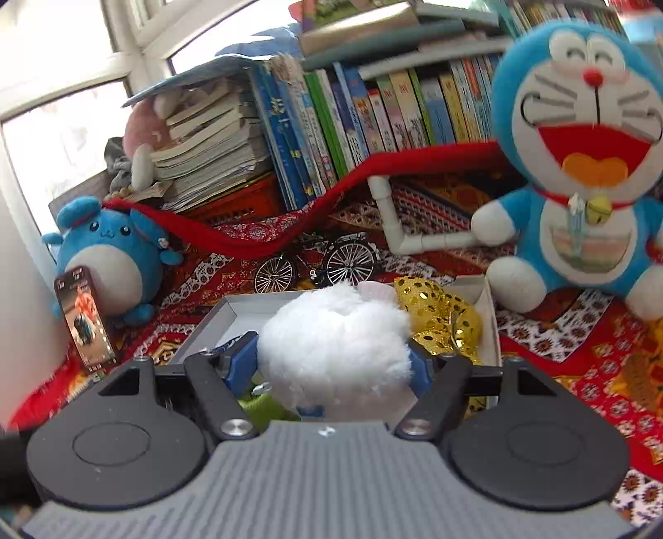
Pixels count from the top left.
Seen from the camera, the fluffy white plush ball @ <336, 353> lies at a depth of 11.2 cm.
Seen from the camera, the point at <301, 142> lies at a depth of 38.0 cm.
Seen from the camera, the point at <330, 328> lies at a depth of 11.9 cm.
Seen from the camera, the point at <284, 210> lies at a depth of 44.2 cm.
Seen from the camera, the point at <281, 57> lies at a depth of 32.6 cm.
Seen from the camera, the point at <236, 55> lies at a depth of 29.1 cm.
